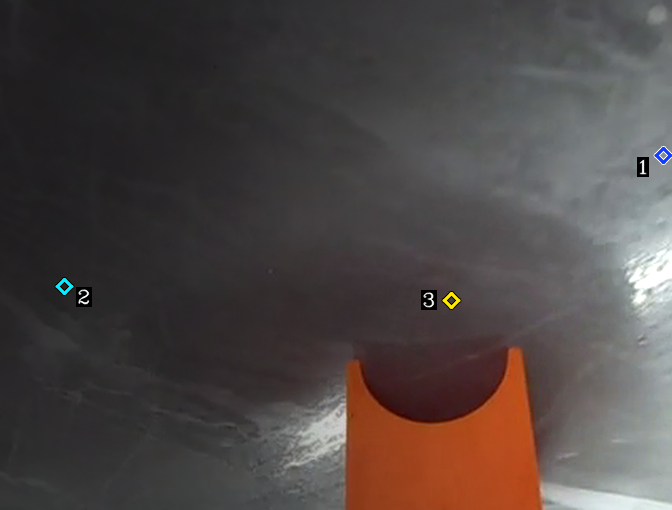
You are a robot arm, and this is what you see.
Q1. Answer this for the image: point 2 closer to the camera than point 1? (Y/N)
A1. N

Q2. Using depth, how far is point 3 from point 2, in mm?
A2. around 78 millimeters

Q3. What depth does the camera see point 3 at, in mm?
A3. around 116 millimeters

